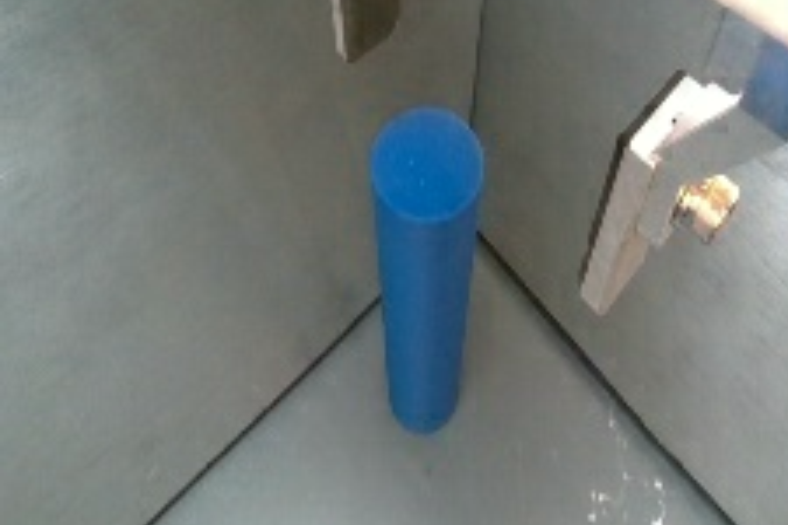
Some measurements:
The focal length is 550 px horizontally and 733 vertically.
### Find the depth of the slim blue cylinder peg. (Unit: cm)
19.3

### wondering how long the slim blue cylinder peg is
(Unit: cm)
14.8

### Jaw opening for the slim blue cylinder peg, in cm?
3.5

